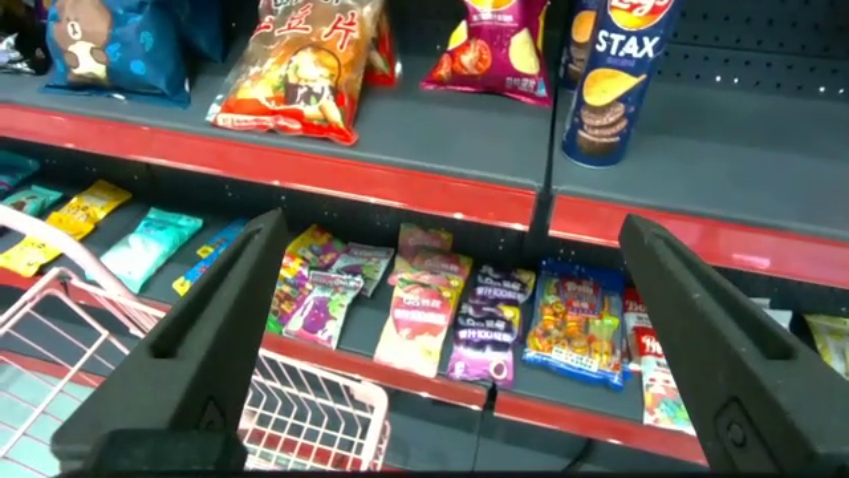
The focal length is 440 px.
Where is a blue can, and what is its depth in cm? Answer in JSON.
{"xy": [634, 21], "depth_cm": 35.8}
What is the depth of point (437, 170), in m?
0.44
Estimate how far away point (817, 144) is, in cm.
50.2
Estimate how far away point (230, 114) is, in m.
0.49
